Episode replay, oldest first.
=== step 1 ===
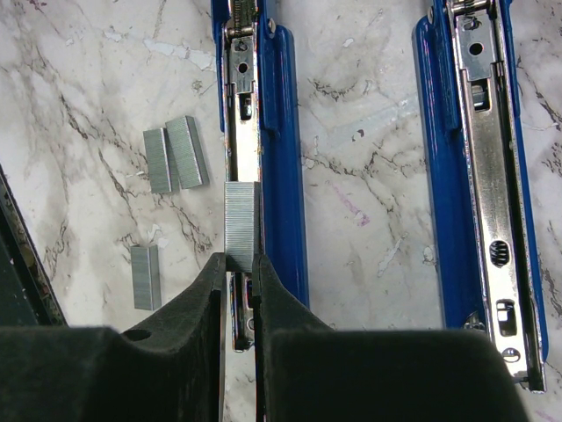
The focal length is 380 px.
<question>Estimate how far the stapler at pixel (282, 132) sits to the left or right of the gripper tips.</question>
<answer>1.6 cm to the right</answer>
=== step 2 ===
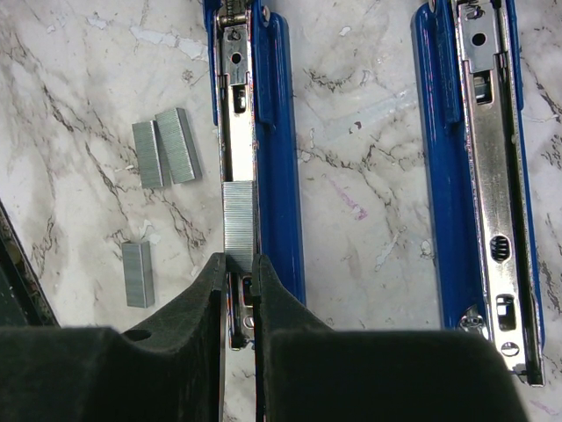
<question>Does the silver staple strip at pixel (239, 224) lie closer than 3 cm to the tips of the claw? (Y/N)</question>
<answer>Y</answer>
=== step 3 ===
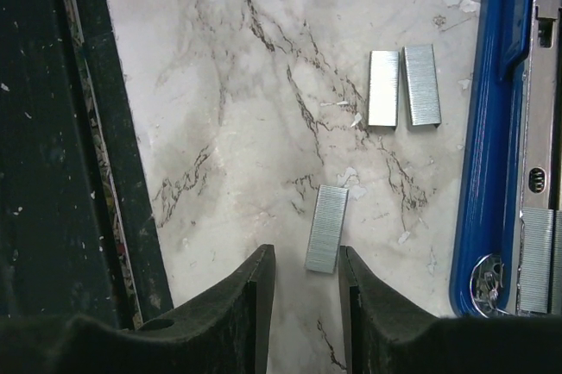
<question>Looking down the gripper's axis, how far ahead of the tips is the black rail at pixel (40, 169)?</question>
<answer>about 4.4 cm</answer>
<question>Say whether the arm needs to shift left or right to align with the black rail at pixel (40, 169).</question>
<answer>left</answer>
